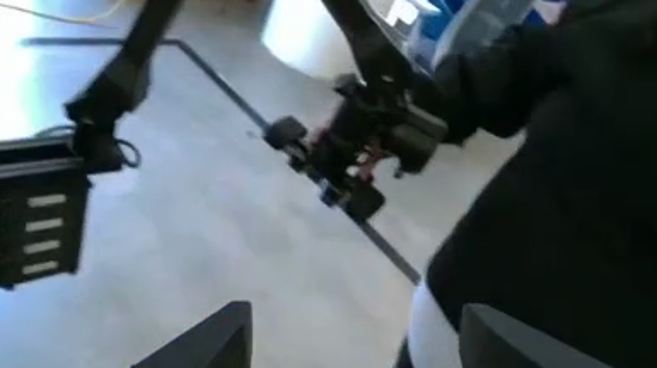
Q: Could you work out the distance between the point at (227, 273) and the point at (313, 33)?
Options: 0.8 meters | 1.9 meters | 1.3 meters | 0.6 meters
A: 1.9 meters
Q: Do you think the point at (238, 92) or the point at (197, 304) is closer to the camera?
Options: the point at (197, 304) | the point at (238, 92)
A: the point at (197, 304)
Q: Need depth of the point at (62, 91) from the camera.
Options: 1.2 meters | 0.6 meters | 0.3 meters | 2.4 meters
A: 2.4 meters
Q: What's the camera depth reading for the point at (313, 33)?
Options: 3.3 meters | 5.4 meters
A: 3.3 meters
Q: In this picture, how far from the camera is the point at (277, 244)?
Options: 2.1 meters | 1.5 meters
A: 2.1 meters
Q: How distant is the point at (62, 91) from the point at (238, 92)?
Options: 0.9 meters | 2.6 meters | 1.5 meters | 4.4 meters
A: 0.9 meters
